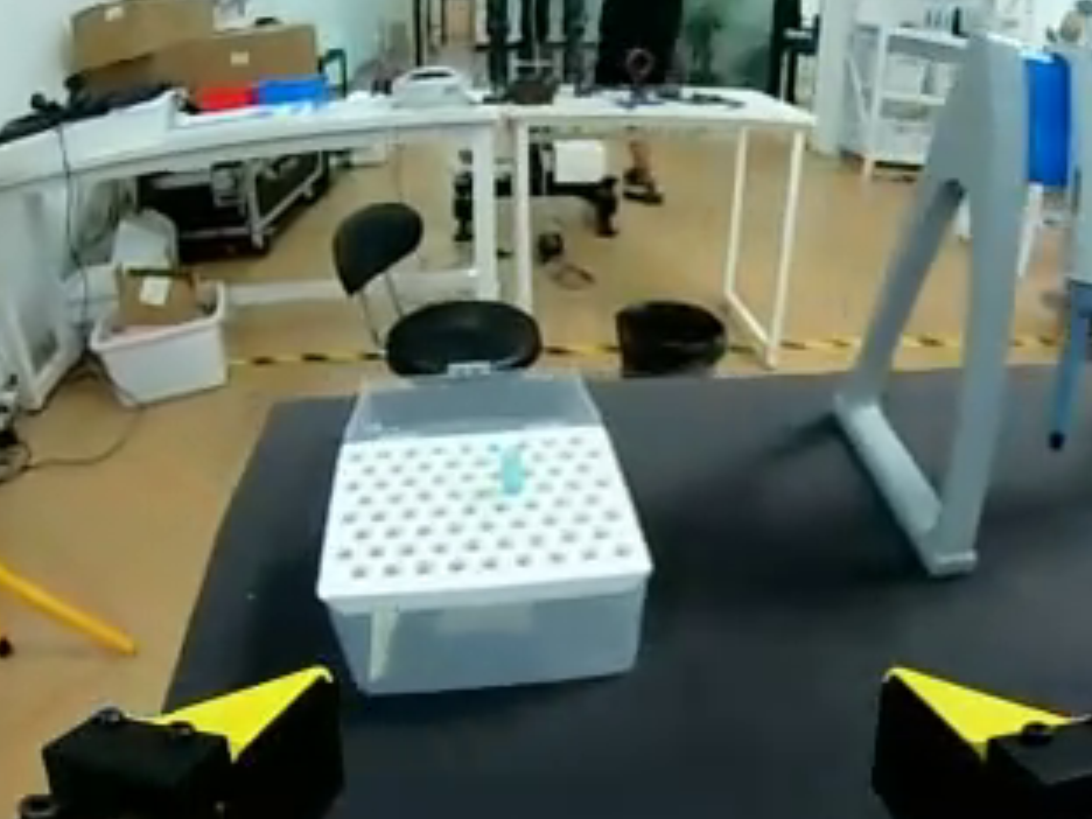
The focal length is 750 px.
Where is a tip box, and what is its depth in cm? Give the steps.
Location: (481, 551)
Endpoints: (319, 546), (633, 517)
Apparent span = √((633 − 319)² + (546 − 517)²) = 315 px
Real span ≈ 13.0 cm
Distance from the camera = focal length × real span ÷ apparent span = 750 × 13.0 ÷ 315 = 31.0 cm
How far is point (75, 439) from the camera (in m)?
1.704
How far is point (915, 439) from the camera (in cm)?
47.9
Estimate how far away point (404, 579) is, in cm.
26.8
